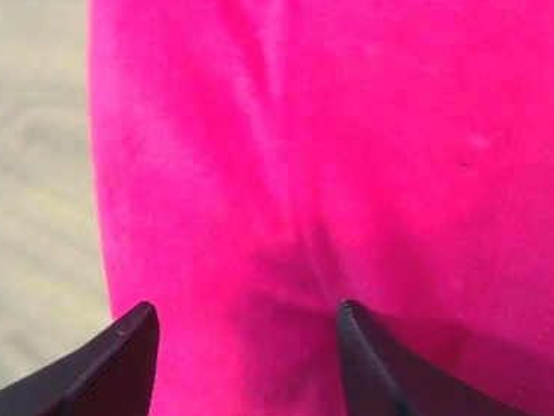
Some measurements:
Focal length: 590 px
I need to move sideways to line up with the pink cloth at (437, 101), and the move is 4 centimetres right.
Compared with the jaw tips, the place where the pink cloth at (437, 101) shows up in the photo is higher.
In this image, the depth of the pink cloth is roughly 13 centimetres.
